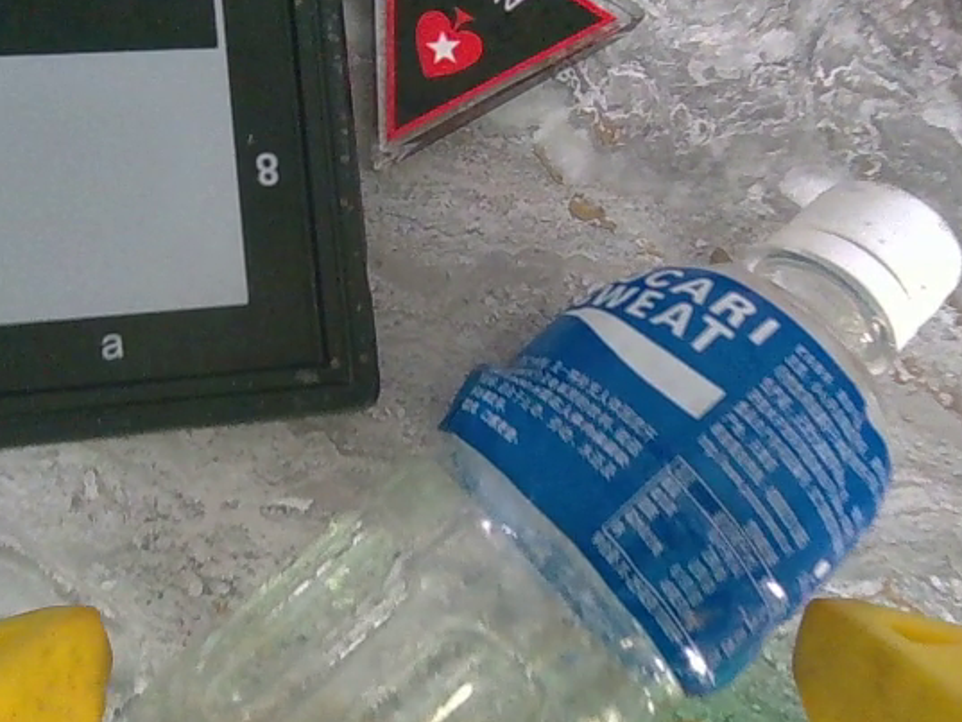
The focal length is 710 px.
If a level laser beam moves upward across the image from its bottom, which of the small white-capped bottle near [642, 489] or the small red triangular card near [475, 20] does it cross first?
the small white-capped bottle

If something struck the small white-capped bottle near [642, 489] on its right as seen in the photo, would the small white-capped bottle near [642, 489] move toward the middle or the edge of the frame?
the middle

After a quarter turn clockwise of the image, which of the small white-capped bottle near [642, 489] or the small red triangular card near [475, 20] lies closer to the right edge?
the small red triangular card

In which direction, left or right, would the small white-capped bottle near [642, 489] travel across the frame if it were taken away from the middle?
right

